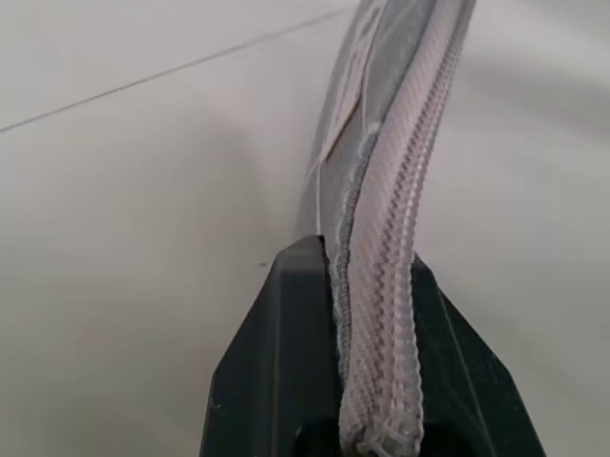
Give the depth of the point at (371, 208) relative to the camera.
Answer: roughly 6.8cm
Less than 3.3cm between the lens and the point at (396, 285)? True or false?
Answer: false
What's the z-distance of the point at (387, 269) from the camera?
Answer: roughly 6.5cm
How far off is the point at (504, 413) from whoever took this picture?
Answer: roughly 6.0cm
Tell me if the point at (183, 51) is beyond 20cm from the camera. True or false?
Answer: true
